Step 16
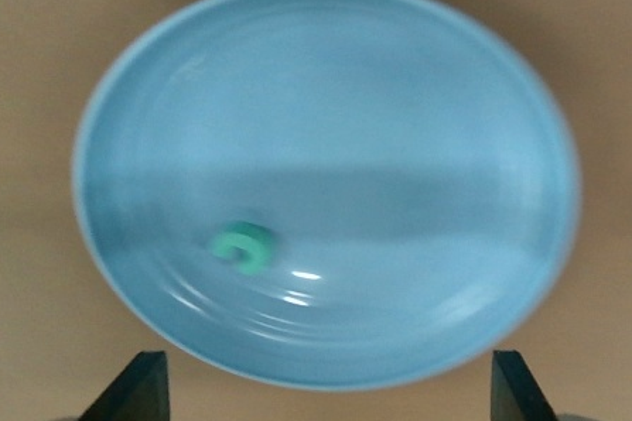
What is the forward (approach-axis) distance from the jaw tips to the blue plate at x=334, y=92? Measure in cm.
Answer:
6.0
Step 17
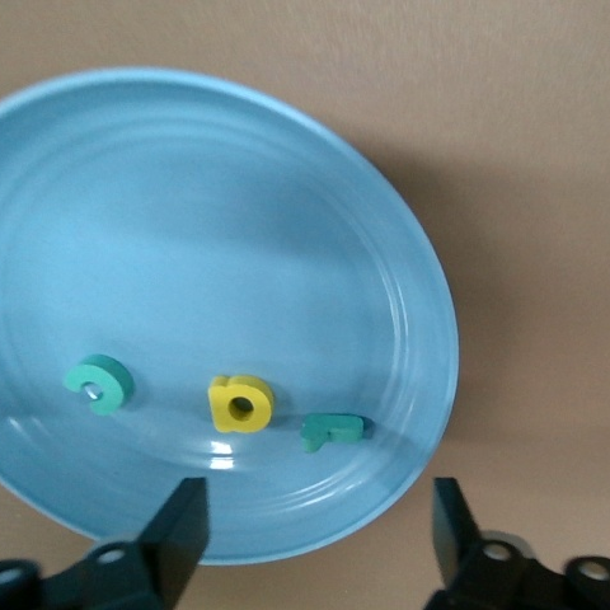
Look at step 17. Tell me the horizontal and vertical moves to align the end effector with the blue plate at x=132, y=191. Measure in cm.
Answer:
6.7 to the left, 10.3 up
